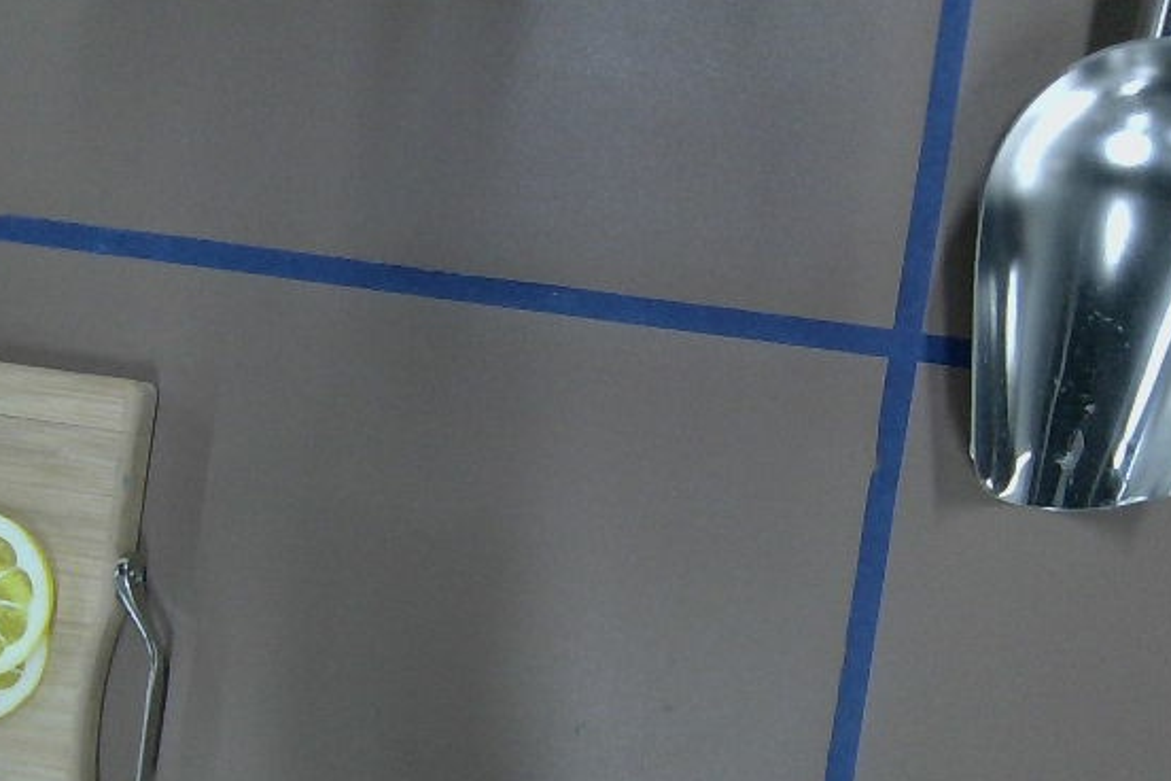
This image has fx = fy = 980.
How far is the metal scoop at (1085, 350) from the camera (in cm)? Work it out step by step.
Actual size ≈ 14.1 cm
Opposite edges: (1085, 60), (1085, 508)
Apparent size = 508 - 60 = 448 px
Depth = focal length * actual size / apparent size = 980 * 14.1 / 448 = 30.8 cm
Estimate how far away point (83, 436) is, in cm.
33.8
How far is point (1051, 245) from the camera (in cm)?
31.2
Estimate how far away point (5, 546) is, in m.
0.34
